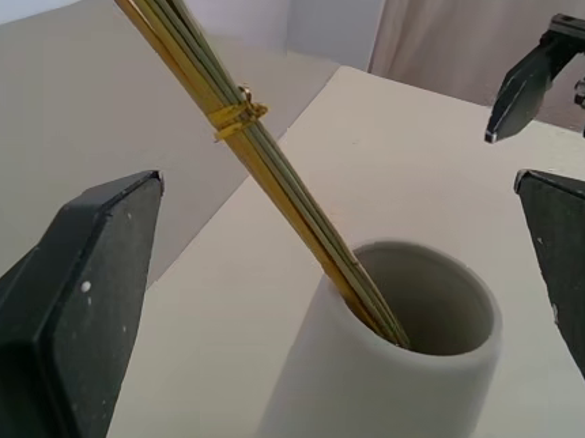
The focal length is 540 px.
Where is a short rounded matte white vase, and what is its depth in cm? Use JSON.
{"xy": [385, 400], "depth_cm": 15.2}
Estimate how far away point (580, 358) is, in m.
0.082
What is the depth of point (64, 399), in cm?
6.3
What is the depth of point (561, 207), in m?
0.087
